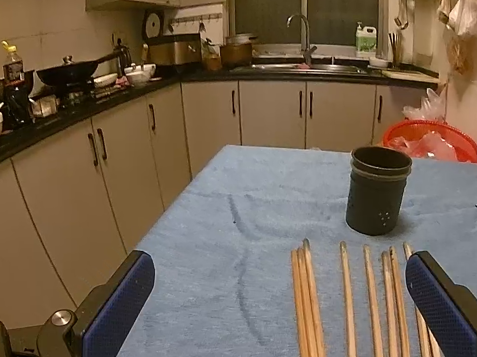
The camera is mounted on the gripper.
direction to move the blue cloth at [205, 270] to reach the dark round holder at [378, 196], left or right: right
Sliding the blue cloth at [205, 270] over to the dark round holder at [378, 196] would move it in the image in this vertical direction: up.
